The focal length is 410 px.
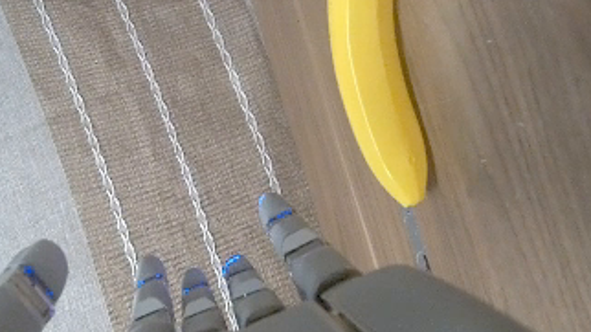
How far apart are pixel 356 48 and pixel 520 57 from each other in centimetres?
9.0

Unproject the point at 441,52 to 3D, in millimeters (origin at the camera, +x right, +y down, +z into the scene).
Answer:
(69, -51, 245)

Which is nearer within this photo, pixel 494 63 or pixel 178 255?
pixel 494 63

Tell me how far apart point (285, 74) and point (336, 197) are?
163 millimetres

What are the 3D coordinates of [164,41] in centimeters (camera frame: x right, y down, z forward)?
(-18.8, -16.2, 58.4)

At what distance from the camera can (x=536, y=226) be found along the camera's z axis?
0.212 metres

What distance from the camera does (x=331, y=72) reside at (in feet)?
1.307

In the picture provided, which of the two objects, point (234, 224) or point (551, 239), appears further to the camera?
point (234, 224)

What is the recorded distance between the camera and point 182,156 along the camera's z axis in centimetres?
55.3

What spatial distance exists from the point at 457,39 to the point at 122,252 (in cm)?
44.3

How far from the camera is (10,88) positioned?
531mm

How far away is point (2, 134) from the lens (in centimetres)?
51.6

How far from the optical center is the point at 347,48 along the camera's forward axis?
26.9cm

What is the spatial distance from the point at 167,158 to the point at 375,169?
0.348 metres

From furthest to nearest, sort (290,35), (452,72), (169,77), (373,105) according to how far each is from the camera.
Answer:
(169,77), (290,35), (373,105), (452,72)

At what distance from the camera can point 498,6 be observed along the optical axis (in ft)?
0.668

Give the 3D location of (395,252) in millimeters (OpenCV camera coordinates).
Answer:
(79, 68, 368)

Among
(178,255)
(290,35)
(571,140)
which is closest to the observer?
(571,140)

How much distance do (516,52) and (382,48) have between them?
0.269 feet

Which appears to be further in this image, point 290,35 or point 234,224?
point 234,224

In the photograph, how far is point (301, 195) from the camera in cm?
57.3

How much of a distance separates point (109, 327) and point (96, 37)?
0.378 m

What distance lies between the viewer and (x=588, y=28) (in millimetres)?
170
